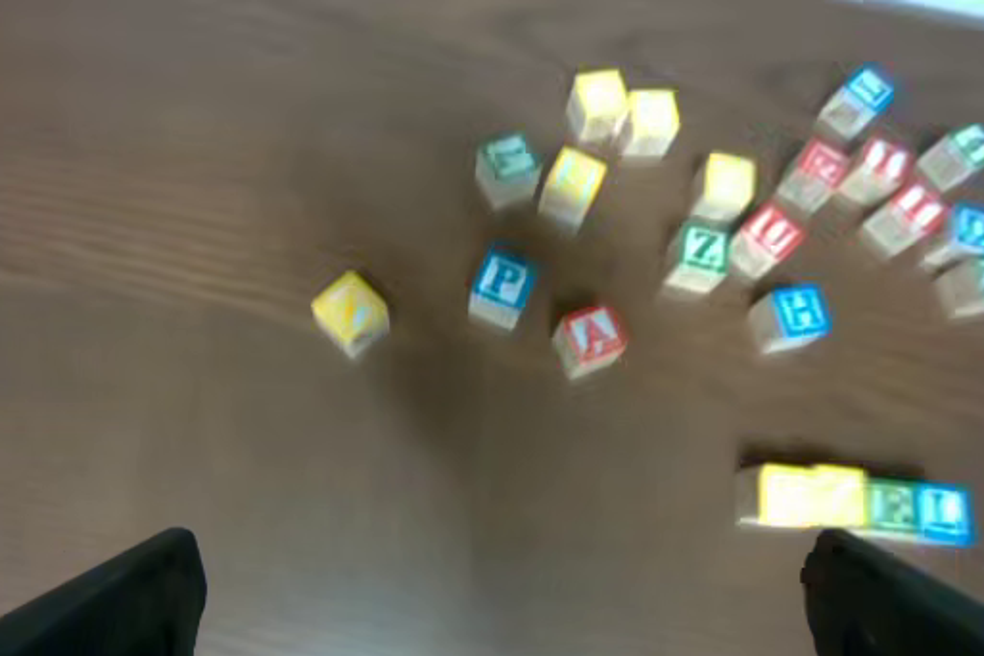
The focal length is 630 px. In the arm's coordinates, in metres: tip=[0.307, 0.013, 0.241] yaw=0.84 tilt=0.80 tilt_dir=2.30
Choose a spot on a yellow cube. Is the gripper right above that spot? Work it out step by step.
Yellow cube: pixel (599, 89)
Going straight down, the gripper lands at: (440, 565)
Error right in the picture ≈ 0.089 m
Error up in the picture ≈ 0.290 m
Picture right, in the arm's axes = (cos(yaw), sin(yaw)) = (cos(0.84), sin(0.84)) = (0.667, 0.745)
Picture up, in the arm's axes = (-sin(yaw), cos(yaw)) = (-0.745, 0.667)
Move = error right × picture right + error up × picture up = 0.089 × (0.667, 0.745) + 0.290 × (-0.745, 0.667) = (-0.157, 0.260) m
Goal = tip + move = (0.307, 0.013) + (-0.157, 0.260) = (0.150, 0.273) m
Distance to move = √((-0.157)² + 0.260²) = 0.304 m
Lined up (within 0.02 m)? 0.304 ≥ 0.02, so no
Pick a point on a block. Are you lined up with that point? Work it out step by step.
Block: pixel (348, 307)
Going straight down, the gripper lands at: (440, 565)
Error right in the picture ≈ -0.056 m
Error up in the picture ≈ 0.131 m
Picture right, in the arm's axes = (cos(yaw), sin(yaw)) = (cos(0.84), sin(0.84)) = (0.667, 0.745)
Picture up, in the arm's axes = (-sin(yaw), cos(yaw)) = (-0.745, 0.667)
Move = error right × picture right + error up × picture up = -0.056 × (0.667, 0.745) + 0.131 × (-0.745, 0.667) = (-0.135, 0.046) m
Goal = tip + move = (0.307, 0.013) + (-0.135, 0.046) = (0.172, 0.059) m
Distance to move = √((-0.135)² + 0.046²) = 0.143 m
Lined up (within 0.02 m)? 0.143 ≥ 0.02, so no
